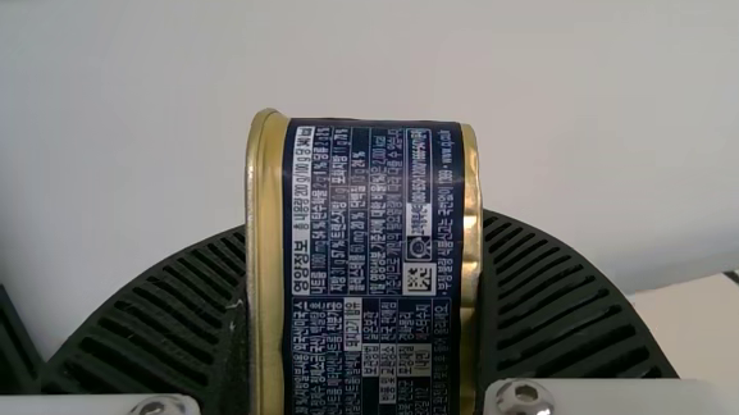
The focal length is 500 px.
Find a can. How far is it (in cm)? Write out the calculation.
Location: (360, 327)
Endpoints: (250, 316), (473, 316)
Apparent span = 473 - 250 = 223 px
True span ≈ 4.4 cm
Distance = focal length × true span / apparent span = 500 × 4.4 / 223 = 9.9 cm
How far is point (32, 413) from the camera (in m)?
0.065
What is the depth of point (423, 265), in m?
0.099
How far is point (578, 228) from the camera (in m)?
0.560
